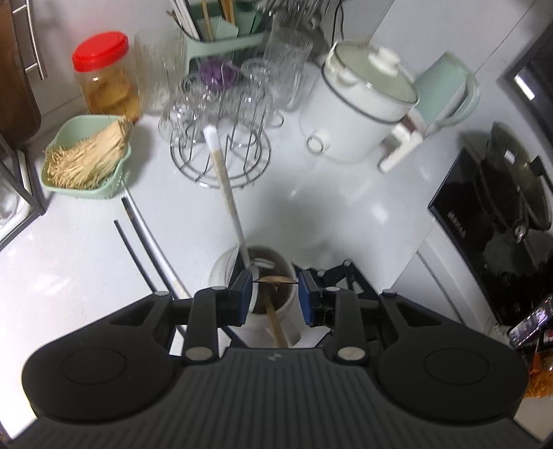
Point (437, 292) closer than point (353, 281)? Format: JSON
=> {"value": false}
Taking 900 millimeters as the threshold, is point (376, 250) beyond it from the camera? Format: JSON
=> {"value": false}
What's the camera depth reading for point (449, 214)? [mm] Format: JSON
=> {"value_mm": 520}
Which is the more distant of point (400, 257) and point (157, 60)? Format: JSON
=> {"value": "point (400, 257)"}
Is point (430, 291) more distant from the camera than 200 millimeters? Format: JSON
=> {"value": true}
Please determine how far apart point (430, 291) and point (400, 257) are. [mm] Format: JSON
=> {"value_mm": 190}
